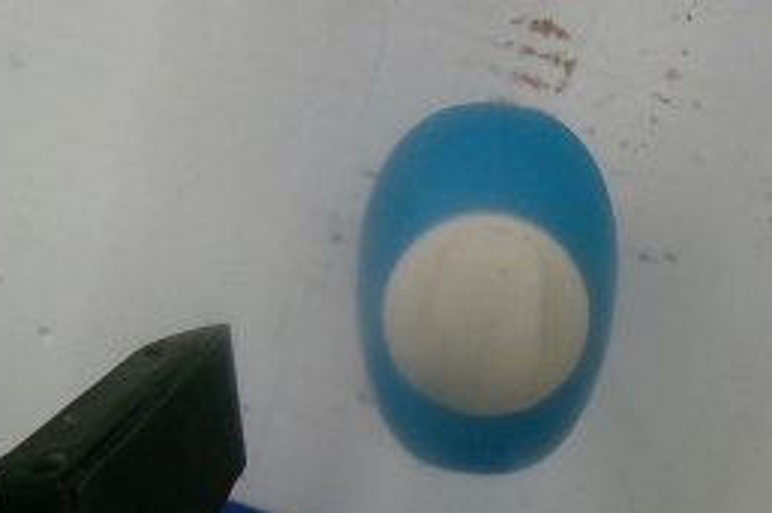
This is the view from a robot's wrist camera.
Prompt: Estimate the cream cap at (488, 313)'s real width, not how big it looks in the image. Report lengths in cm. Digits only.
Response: 3.2

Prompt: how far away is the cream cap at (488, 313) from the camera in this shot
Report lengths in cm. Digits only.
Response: 10.0

